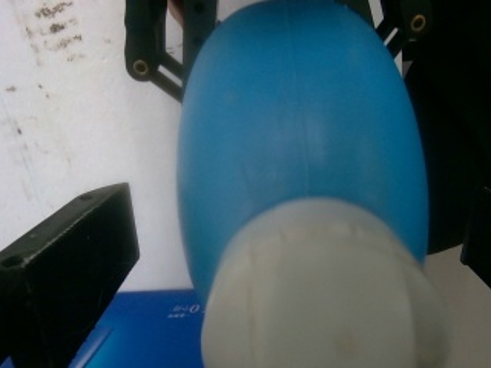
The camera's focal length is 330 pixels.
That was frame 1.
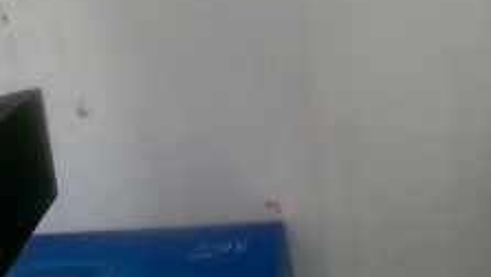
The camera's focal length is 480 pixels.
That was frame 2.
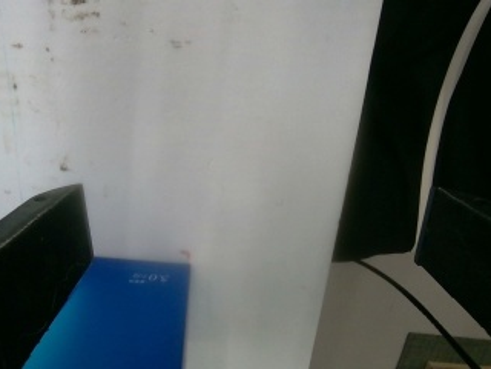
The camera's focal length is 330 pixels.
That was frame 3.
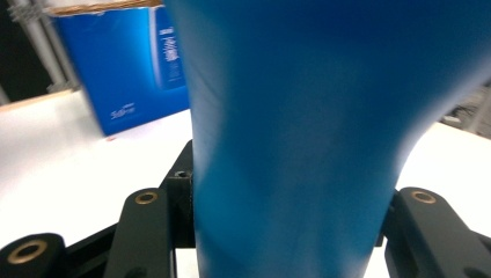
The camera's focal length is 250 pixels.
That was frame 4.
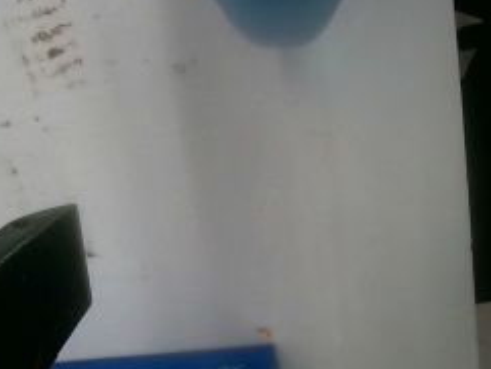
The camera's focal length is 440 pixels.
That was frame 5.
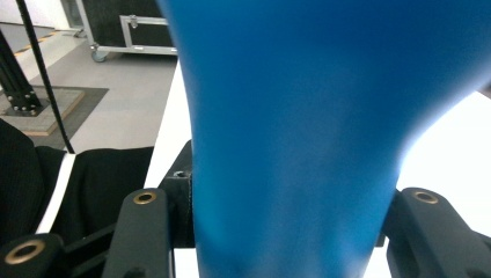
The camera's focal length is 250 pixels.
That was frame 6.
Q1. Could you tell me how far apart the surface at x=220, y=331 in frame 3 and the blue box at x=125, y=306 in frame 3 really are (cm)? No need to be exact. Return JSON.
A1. {"value_cm": 14}

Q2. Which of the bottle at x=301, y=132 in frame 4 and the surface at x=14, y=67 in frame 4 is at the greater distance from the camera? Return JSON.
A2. {"value": "surface at x=14, y=67 in frame 4"}

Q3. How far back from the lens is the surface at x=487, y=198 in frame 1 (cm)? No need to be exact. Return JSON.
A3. {"value_cm": 8}

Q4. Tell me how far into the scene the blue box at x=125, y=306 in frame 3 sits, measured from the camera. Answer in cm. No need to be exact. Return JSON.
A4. {"value_cm": 25}

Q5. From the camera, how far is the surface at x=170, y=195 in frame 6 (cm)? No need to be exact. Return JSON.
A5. {"value_cm": 8}

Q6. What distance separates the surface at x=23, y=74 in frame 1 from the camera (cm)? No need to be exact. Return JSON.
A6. {"value_cm": 26}

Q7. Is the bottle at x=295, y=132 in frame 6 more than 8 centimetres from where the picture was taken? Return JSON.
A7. {"value": false}

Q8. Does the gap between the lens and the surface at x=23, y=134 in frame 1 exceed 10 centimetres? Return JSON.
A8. {"value": true}

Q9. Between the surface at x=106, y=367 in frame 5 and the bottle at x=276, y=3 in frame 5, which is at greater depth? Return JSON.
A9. {"value": "surface at x=106, y=367 in frame 5"}

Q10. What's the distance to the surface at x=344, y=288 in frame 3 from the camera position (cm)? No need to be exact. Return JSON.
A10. {"value_cm": 118}

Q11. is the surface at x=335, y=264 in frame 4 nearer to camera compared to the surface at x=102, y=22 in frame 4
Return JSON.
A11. {"value": true}

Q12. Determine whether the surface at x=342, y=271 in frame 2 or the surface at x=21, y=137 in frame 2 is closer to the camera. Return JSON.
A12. {"value": "surface at x=21, y=137 in frame 2"}

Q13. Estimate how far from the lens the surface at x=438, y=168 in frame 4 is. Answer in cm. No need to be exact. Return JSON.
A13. {"value_cm": 30}

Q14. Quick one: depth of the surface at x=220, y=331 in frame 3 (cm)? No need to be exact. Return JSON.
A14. {"value_cm": 35}

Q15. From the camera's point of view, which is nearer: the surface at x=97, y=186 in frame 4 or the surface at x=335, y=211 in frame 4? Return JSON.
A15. {"value": "surface at x=335, y=211 in frame 4"}

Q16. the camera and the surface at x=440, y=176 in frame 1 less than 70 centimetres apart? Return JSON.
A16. {"value": true}

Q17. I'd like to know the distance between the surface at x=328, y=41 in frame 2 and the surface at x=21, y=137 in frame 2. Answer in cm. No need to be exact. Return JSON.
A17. {"value_cm": 21}

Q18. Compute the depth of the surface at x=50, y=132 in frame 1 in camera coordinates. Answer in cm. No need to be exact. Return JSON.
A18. {"value_cm": 27}

